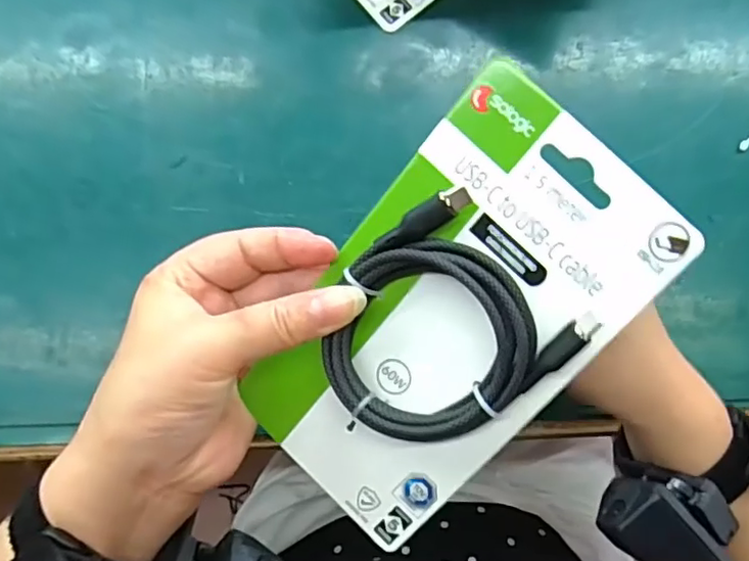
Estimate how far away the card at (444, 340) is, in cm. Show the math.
Edges: (289, 458), (605, 145)
Actual size ≈ 16.9 cm
Apparent size = √((605 − 289)² + (458 − 145)²) = 445 px
Focal length ≈ 620 px
Depth = focal length × actual size / apparent size = 620 × 16.9 / 445 = 23.5 cm
